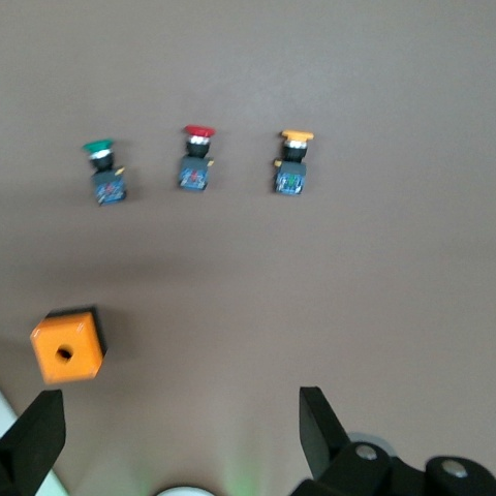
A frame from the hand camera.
Q: Estimate the straight-line distance from the gripper tips to the orange box at [67, 349]. No need to be exact.
A: 43 centimeters, roughly.
